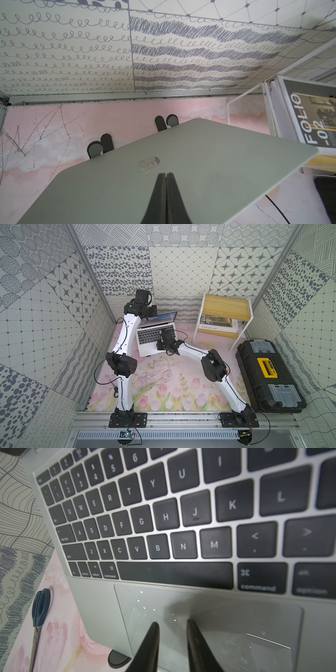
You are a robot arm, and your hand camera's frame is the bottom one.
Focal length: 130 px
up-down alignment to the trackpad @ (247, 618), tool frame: Up 2.1 cm
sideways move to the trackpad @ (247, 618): Right 4.6 cm
